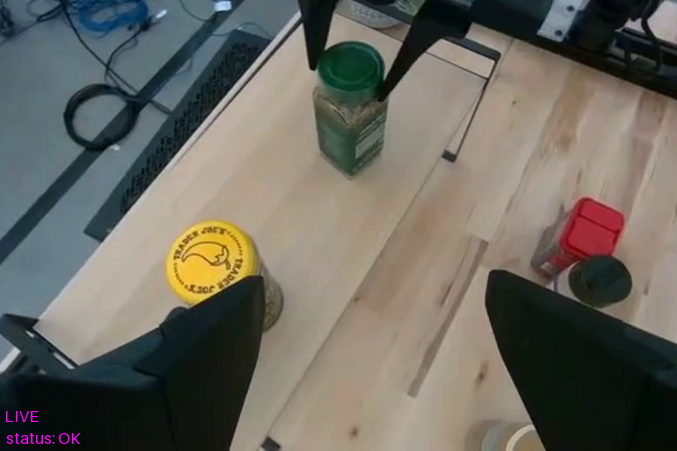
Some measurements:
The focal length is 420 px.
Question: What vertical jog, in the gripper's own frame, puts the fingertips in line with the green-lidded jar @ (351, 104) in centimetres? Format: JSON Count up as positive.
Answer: {"up_cm": 3.5}

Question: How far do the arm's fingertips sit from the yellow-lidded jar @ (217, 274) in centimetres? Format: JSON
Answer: {"estimate_cm": 13.1}

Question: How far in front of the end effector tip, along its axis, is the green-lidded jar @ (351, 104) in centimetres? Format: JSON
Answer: {"estimate_cm": 19.7}

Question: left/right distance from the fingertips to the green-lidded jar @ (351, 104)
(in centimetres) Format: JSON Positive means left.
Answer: {"left_cm": 0.2}

